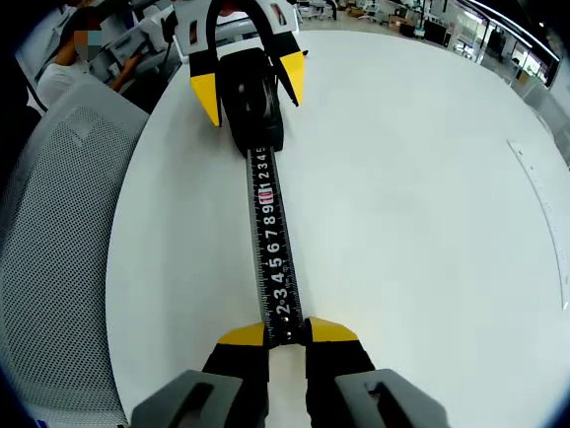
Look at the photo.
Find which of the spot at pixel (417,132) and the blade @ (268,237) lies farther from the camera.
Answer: The spot at pixel (417,132) is deeper.
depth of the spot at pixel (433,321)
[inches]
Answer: Estimated at 4.2 in.
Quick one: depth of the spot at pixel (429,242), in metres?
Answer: 0.133 m, roughly.
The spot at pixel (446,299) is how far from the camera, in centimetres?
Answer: Approximately 11.2 cm.
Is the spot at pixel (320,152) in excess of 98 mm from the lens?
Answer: yep
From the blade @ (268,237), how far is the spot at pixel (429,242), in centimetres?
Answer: They're about 12.3 cm apart.
